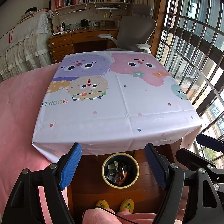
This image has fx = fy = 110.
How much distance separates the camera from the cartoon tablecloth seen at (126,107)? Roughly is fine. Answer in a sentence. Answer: The cartoon tablecloth seen at (126,107) is at a depth of 15 in.
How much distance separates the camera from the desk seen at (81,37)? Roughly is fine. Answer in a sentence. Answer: The desk seen at (81,37) is at a depth of 47 in.
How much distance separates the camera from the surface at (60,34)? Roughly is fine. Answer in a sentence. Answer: The surface at (60,34) is at a depth of 44 in.
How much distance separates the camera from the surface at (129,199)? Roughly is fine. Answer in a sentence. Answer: The surface at (129,199) is at a depth of 25 in.
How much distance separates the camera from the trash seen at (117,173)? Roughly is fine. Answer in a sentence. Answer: The trash seen at (117,173) is at a depth of 27 in.
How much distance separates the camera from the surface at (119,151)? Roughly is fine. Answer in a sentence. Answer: The surface at (119,151) is at a depth of 16 in.
